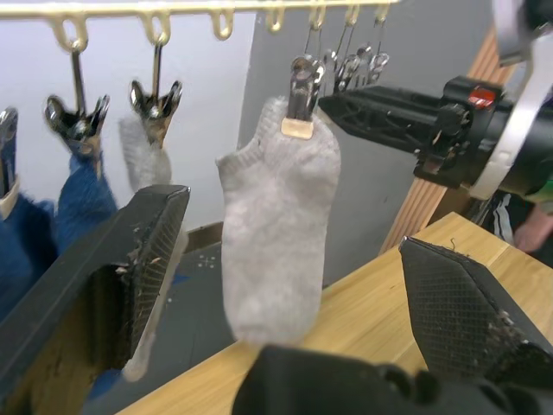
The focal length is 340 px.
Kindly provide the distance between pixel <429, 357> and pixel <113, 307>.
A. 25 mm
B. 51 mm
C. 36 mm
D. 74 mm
D. 74 mm
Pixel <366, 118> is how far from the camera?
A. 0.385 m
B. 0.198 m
B. 0.198 m
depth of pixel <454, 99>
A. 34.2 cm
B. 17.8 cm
B. 17.8 cm
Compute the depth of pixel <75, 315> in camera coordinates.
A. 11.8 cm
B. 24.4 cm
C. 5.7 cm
C. 5.7 cm
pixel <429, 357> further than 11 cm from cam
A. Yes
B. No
B. No
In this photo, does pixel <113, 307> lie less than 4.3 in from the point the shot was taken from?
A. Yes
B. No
A. Yes
